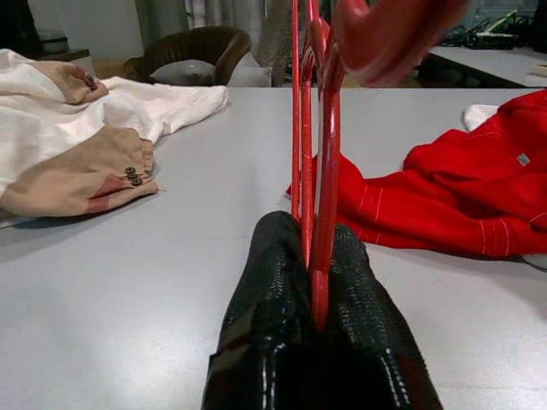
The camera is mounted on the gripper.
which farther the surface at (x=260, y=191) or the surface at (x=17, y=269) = the surface at (x=260, y=191)
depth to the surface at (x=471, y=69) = 86.0 cm
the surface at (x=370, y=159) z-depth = 38.3 cm
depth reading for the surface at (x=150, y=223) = 27.9 cm
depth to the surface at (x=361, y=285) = 6.2 cm
